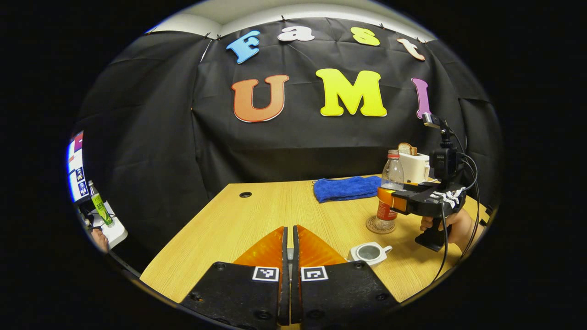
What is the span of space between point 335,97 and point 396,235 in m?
0.647

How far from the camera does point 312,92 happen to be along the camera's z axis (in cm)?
59.4

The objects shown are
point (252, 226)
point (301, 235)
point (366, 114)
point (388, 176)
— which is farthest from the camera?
point (366, 114)

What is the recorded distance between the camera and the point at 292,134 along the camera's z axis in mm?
637

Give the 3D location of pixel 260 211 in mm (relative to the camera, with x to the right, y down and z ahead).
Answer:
(-98, 156, 438)

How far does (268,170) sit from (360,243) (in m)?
0.538

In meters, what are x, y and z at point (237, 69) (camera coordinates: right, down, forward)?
(-0.292, -0.597, 0.581)

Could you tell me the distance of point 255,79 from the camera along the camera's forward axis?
60.1 centimetres

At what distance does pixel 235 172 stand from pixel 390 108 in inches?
34.16

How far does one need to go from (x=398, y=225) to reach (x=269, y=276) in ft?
1.301

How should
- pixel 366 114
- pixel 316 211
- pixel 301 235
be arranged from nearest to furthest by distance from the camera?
pixel 301 235 → pixel 316 211 → pixel 366 114

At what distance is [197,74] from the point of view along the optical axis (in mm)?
553

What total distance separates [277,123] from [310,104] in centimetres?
18.3

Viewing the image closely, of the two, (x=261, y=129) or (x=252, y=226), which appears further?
(x=261, y=129)

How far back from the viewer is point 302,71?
578 millimetres

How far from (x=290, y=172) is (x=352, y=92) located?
53.2 cm

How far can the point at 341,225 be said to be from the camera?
0.342 meters

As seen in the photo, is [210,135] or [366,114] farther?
[210,135]

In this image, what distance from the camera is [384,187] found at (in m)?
0.270

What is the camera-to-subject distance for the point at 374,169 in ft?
2.133

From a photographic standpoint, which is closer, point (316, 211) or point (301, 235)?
point (301, 235)

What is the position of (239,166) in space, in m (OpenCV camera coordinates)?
(-0.262, -0.008, 0.698)

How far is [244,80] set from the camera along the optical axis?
600mm
